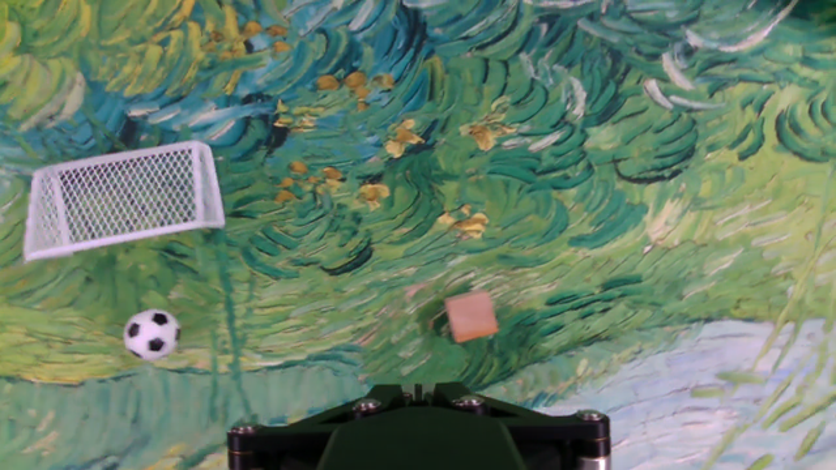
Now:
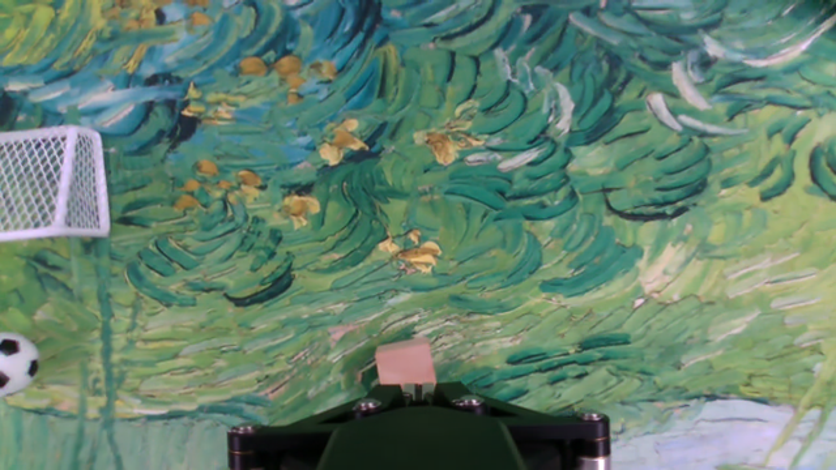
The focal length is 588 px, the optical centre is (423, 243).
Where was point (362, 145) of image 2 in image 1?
[419, 139]
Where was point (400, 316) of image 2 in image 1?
[459, 274]
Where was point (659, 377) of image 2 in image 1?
[666, 307]
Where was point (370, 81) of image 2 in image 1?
[421, 87]
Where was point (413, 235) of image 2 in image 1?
[465, 209]
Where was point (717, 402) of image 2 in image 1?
[713, 323]
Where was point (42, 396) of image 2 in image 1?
[181, 358]
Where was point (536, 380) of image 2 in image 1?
[570, 316]
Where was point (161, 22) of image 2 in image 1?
[250, 51]
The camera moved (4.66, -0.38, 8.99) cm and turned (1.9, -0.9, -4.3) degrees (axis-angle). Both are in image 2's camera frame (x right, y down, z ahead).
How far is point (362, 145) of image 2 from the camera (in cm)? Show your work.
In image 1: (419, 139)
Lens distortion: small
Corrected for the turn = (419, 139) rotated by (-1.9, 0.9, 4.3) degrees = (435, 159)
Disparity in x = 435 - 362 = 73 px
Pixels from centre = 435 - 423 = 12 px
Depth = (focal length * move right - pixels from centre * move ahead) / disparity = (588 * 4.66 - 12 * 8.99) / 73 = (2740.08 - 107.88) / 73 = 2632.2 / 73 = 36.1 cm
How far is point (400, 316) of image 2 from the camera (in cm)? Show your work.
In image 1: (459, 274)
Lens distortion: small
Corrected for the turn = (459, 274) rotated by (-1.9, 0.9, 4.3) degrees = (465, 297)
Disparity in x = 465 - 400 = 65 px
Pixels from centre = 465 - 423 = 42 px
Depth = (focal length * move right - pixels from centre * move ahead) / disparity = (588 * 4.66 - 42 * 8.99) / 65 = (2740.08 - 377.58) / 65 = 2362.5 / 65 = 36.3 cm
